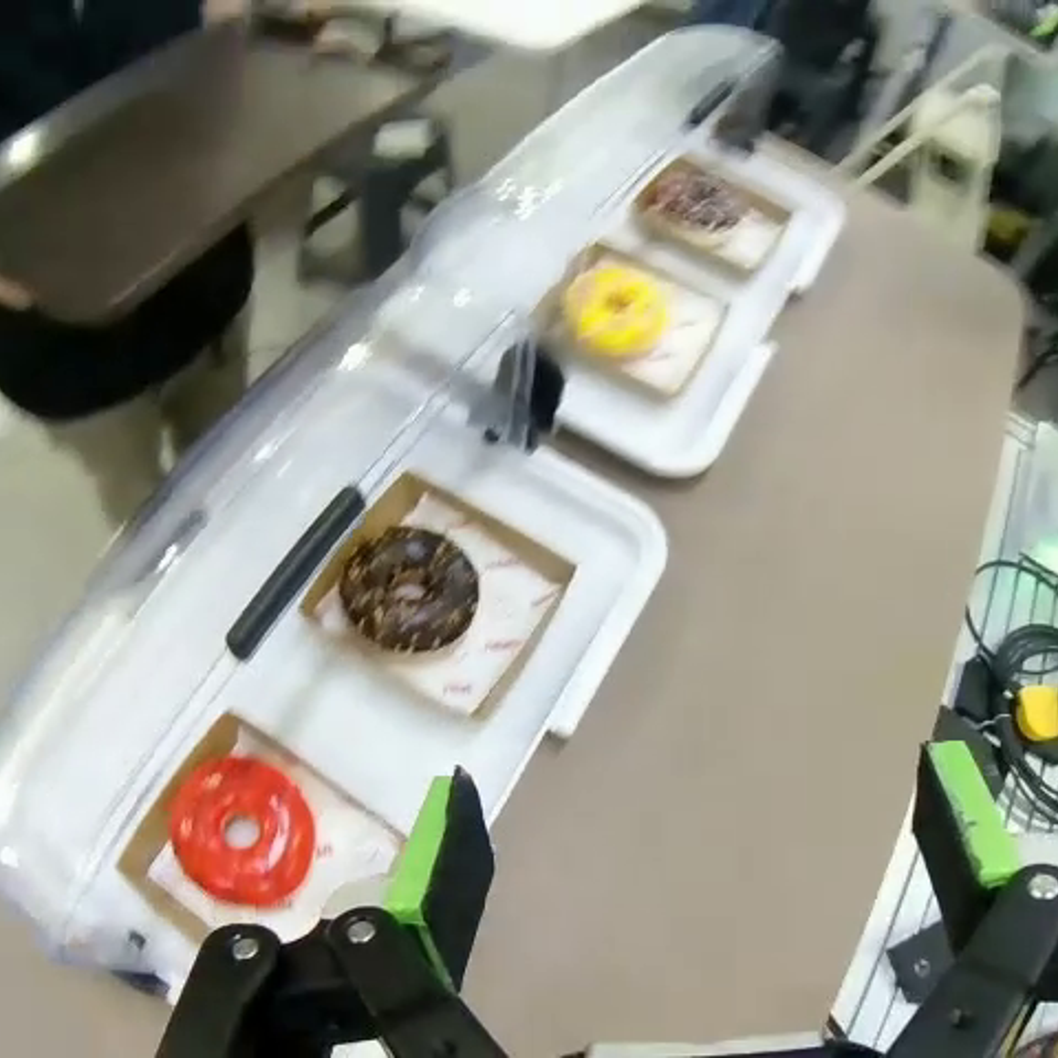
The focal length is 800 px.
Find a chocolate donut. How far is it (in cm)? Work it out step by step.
Location: (406, 589)
Edges: (340, 589), (477, 589)
Span in pixels = 477 - 340 = 137 px
Real span: about 9.0 cm
Depth = focal length * real span / span in pixels = 800 * 9.0 / 137 = 52.6 cm
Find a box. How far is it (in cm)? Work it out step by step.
Location: (525, 578)
Edges: (386, 673), (489, 514)
Span in pixels = sqrt((489 - 386)^2 + (673 - 514)^2) = 189 px
Real span: about 13.1 cm
Depth = focal length * real span / span in pixels = 800 * 13.1 / 189 = 55.4 cm
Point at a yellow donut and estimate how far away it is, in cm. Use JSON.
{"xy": [618, 307], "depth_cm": 66.7}
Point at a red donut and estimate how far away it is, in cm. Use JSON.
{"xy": [225, 792], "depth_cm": 41.7}
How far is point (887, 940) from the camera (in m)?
0.630
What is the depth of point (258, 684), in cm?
48.0
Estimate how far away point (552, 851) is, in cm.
48.1
